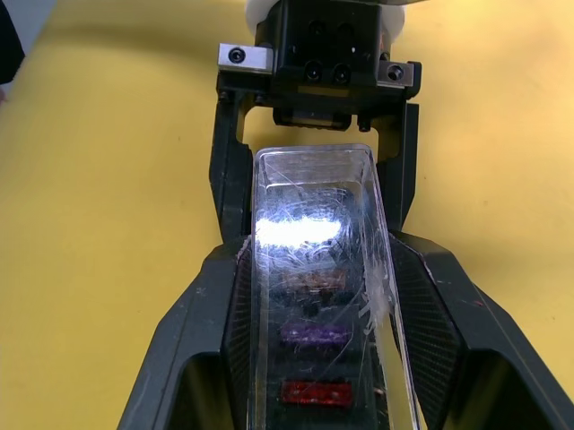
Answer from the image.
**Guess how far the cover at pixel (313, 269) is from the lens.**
About 9.2 centimetres from the camera.

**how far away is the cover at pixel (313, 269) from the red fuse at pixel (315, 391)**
About 2.9 centimetres.

